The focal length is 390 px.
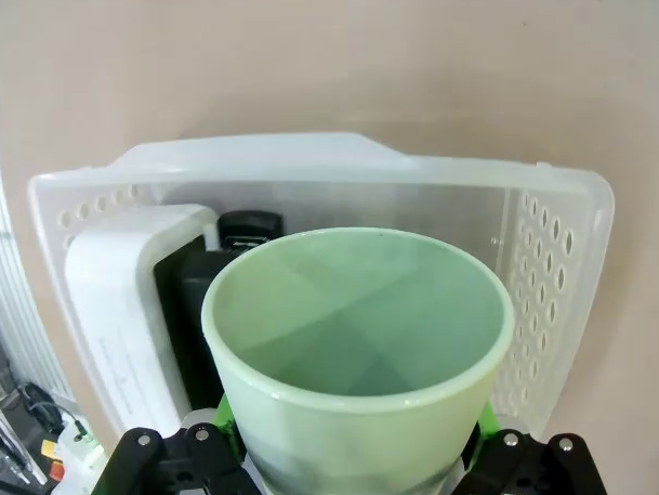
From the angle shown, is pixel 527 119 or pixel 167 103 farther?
pixel 167 103

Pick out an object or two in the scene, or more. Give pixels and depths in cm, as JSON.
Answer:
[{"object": "cup", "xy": [358, 336], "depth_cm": 13.5}]

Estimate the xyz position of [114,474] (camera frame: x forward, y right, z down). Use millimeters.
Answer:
(77, -55, 57)

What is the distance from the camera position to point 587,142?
0.473 feet

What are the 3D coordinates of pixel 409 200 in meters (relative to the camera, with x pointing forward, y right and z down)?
(0.174, 0.036, -0.021)

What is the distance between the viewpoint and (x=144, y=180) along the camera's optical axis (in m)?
0.122

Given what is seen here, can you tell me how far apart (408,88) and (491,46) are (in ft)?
0.138

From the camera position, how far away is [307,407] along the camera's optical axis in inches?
2.68

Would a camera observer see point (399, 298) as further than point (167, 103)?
No

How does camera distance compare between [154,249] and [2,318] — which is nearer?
[154,249]

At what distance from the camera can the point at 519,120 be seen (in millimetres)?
150

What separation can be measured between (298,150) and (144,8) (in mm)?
154

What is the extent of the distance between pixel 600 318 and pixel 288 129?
0.187 m

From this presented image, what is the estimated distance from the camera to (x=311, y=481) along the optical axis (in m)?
0.083

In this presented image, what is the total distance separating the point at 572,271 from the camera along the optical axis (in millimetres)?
100

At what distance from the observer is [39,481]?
69.8 centimetres

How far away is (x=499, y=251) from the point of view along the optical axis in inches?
6.72

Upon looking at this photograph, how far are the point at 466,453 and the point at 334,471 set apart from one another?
45 millimetres
